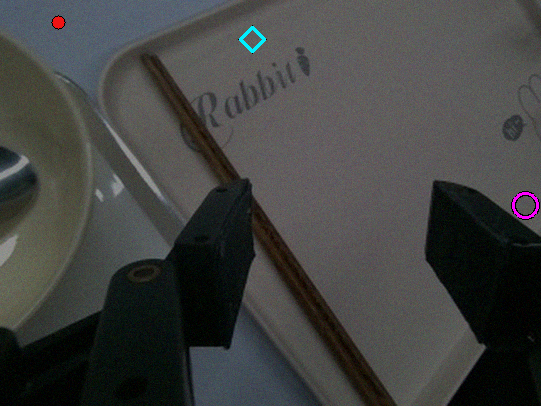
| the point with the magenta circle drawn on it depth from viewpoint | 0.277 m |
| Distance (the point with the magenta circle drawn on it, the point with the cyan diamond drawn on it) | 0.244 m |
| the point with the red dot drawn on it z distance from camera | 0.201 m |
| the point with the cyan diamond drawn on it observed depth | 0.229 m |
